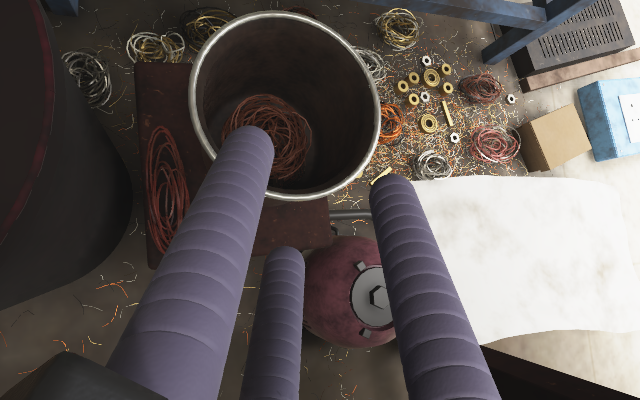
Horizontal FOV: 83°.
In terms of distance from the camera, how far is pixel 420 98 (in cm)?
66.7

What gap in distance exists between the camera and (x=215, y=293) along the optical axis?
62mm

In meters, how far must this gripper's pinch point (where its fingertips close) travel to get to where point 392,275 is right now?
0.06

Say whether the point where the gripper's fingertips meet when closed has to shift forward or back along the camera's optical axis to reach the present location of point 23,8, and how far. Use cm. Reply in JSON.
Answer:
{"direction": "forward", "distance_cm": 2.9}

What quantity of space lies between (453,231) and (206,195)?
62.7 cm

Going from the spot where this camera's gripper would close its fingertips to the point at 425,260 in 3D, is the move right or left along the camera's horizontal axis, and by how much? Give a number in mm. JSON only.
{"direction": "right", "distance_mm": 31}

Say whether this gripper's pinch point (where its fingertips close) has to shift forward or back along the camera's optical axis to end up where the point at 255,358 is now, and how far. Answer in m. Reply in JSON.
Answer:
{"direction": "back", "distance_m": 0.033}

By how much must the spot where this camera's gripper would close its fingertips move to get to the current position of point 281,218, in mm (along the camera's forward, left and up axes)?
(247, 37, -21)

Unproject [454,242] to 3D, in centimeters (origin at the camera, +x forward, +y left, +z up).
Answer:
(65.0, -24.1, -7.6)

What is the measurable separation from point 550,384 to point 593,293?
51.3 cm

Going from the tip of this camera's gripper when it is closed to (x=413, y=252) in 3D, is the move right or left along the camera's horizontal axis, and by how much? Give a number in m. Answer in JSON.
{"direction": "right", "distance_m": 0.028}

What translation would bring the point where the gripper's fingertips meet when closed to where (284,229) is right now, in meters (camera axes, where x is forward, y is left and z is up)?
(0.246, 0.034, -0.033)

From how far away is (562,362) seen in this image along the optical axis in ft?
2.30

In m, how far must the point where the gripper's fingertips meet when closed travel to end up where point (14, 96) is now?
0.14

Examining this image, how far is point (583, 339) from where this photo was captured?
2.377ft

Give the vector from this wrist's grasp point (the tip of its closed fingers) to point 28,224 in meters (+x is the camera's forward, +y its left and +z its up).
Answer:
(0.032, 0.135, -0.013)

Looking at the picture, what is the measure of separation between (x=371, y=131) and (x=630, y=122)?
2.610 ft

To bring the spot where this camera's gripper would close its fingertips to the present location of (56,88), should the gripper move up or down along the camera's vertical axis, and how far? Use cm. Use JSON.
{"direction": "up", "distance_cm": 5.2}

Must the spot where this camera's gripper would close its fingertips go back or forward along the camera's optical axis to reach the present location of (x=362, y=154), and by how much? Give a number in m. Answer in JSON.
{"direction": "forward", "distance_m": 0.147}

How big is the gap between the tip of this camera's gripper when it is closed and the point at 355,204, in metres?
0.47
